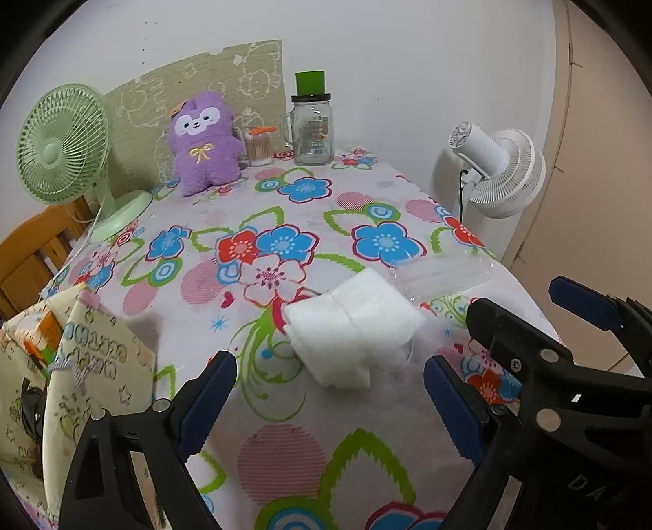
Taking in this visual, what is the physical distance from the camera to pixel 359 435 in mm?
139

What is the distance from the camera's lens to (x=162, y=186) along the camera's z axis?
45.2 cm

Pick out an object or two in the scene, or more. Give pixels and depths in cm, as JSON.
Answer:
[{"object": "flowered tablecloth", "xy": [285, 196], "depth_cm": 35.1}]

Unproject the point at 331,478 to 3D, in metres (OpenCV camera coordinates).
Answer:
(0.002, 0.117, 0.120)

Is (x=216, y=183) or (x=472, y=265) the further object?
(x=216, y=183)

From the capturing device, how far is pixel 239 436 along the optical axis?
0.138 m

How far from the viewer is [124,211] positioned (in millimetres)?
348

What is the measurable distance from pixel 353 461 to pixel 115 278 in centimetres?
35.0

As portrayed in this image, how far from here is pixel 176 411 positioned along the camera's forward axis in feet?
0.217

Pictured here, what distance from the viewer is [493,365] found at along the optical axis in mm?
163

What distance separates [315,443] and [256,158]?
49.4 centimetres

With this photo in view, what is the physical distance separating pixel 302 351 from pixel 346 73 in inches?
23.31

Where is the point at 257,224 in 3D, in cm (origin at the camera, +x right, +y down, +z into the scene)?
(-9.0, -7.6, 30.2)

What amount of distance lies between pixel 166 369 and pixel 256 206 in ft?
0.817

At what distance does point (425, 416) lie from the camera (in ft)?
0.471

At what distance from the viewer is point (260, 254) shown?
26.2cm

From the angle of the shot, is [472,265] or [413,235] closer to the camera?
[472,265]

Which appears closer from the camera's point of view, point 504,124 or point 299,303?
point 299,303
